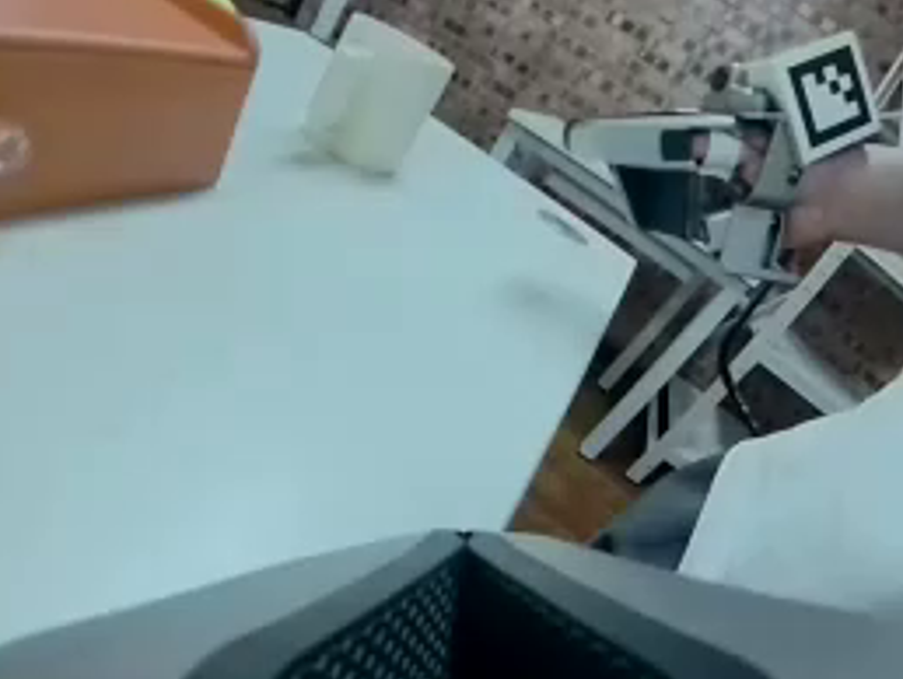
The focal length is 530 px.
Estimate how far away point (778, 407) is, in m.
1.774
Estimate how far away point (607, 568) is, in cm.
8.9
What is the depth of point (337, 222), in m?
0.304
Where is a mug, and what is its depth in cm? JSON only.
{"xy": [376, 96], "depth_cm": 36.8}
